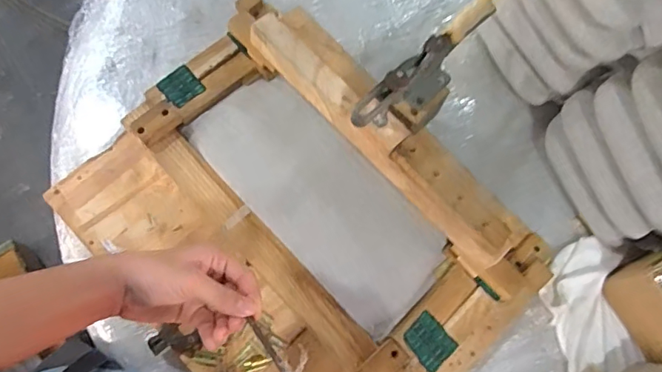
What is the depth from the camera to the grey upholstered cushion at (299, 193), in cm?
62.1
